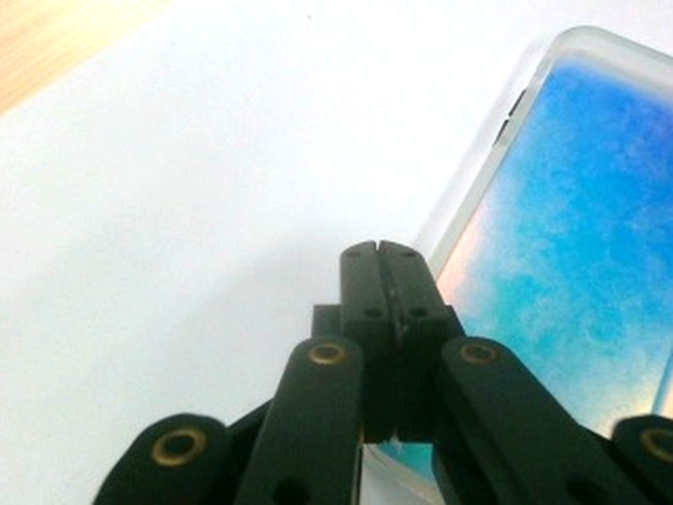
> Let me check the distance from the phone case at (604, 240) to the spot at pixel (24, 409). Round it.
0.16 m
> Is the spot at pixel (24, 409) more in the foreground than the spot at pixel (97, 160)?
yes
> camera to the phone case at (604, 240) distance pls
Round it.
0.13 m
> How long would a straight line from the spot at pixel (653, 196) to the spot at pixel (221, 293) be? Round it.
0.13 m
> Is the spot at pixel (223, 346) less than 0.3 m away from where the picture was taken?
yes
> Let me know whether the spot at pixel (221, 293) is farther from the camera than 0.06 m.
yes
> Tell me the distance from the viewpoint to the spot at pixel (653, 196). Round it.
0.14 m
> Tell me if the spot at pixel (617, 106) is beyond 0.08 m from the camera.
yes
